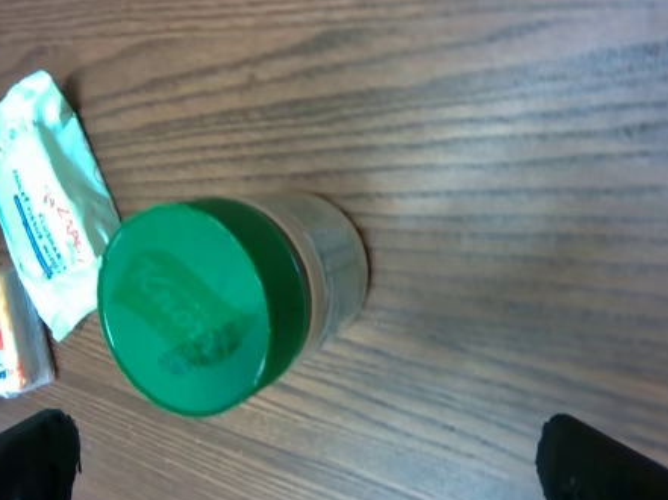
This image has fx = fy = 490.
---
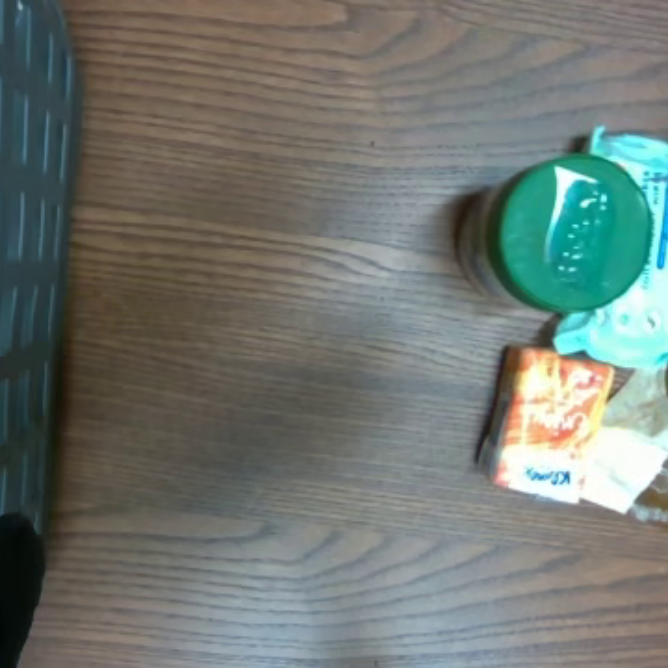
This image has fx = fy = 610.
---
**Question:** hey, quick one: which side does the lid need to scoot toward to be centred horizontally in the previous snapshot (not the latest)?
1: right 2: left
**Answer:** 1

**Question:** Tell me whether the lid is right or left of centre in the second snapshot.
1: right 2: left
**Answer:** 1

